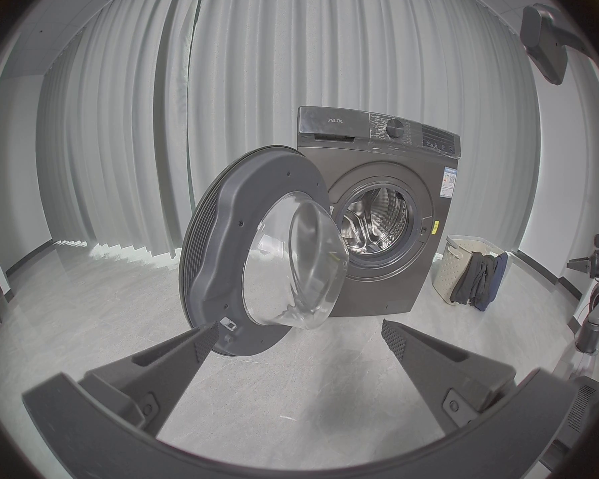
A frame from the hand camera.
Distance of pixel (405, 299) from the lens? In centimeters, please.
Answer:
72.1 centimeters
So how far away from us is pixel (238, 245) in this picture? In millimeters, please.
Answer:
229 millimeters
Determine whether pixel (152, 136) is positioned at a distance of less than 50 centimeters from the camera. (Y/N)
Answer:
N
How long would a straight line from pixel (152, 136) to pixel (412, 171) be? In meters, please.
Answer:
1.348 meters
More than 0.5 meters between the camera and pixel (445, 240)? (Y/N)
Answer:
Y
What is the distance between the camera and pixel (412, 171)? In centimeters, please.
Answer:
49.6 centimeters
